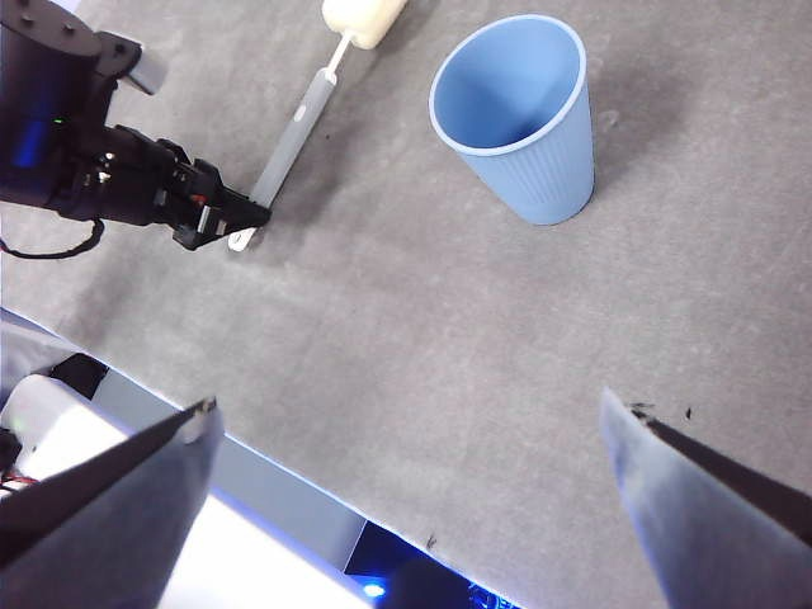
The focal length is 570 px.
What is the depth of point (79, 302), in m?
0.56
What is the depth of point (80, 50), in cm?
31.2
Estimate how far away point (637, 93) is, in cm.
37.9
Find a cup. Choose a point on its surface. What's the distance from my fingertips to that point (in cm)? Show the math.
Where the fingertips would meet: pixel (415, 412), depth ≈ 13.4 cm
Cup: pixel (509, 102), depth ≈ 35.3 cm
Forward = object depth − fingertip depth = 35.3 − 13.4 = 21.9 cm
Right of the fingertips ≈ 5.8 cm
Down from the fingertips ≈ -15.0 cm
Straight-line distance = √(forward² + right² + down²) = √(21.9² + 5.8² + (-15.0)²) = 27.2 cm
